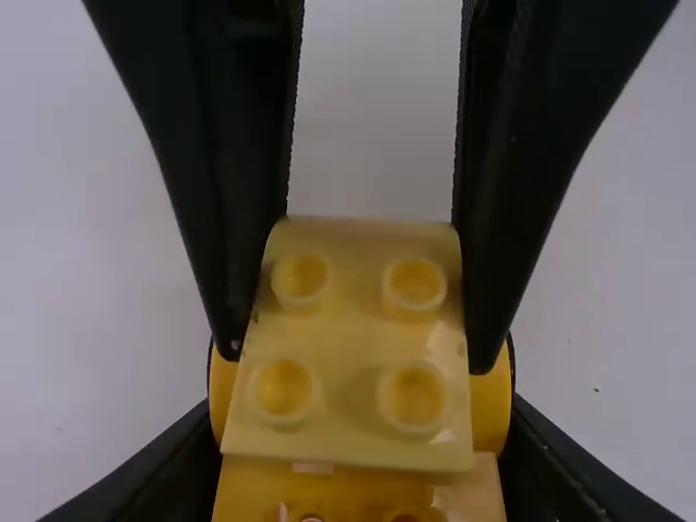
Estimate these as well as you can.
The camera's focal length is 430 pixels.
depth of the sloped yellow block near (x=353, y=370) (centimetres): 6
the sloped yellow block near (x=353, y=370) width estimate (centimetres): 3
